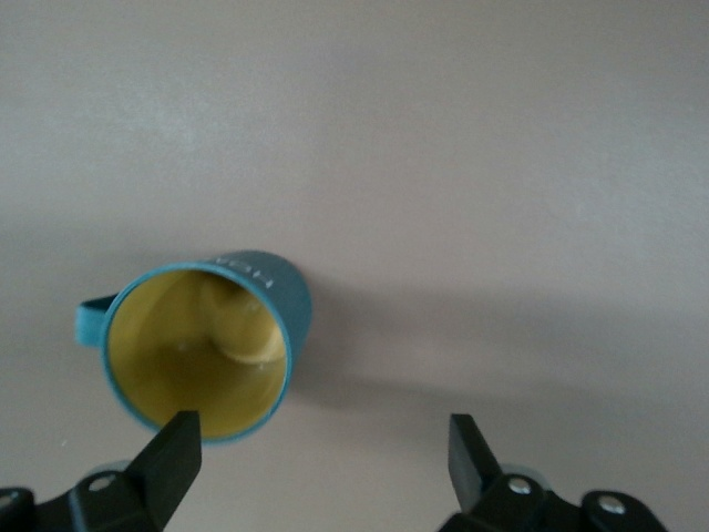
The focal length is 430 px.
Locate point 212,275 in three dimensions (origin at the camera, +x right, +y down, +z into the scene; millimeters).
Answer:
(-94, 5, 278)

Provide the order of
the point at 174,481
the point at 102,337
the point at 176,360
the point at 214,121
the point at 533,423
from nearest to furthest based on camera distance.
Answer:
the point at 174,481 < the point at 102,337 < the point at 176,360 < the point at 214,121 < the point at 533,423

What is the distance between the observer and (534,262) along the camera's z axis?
27.2 centimetres

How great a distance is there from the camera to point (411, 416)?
0.944 ft

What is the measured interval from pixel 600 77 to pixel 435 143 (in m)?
0.106

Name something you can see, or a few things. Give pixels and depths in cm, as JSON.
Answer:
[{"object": "cup", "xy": [205, 345], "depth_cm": 27.8}]

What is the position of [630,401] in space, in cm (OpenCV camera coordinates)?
(18.2, 8.9, 28.2)

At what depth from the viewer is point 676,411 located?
0.282 m

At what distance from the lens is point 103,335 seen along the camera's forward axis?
0.192 metres

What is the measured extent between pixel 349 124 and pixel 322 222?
0.204 feet

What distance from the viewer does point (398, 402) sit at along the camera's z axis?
0.941ft

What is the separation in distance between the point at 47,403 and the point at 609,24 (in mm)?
438

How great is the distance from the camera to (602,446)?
0.286m

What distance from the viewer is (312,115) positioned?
0.865 ft

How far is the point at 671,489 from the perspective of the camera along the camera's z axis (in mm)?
289

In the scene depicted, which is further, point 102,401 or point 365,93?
point 102,401

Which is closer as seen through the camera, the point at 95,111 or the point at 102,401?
the point at 95,111

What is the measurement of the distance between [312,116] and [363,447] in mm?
219
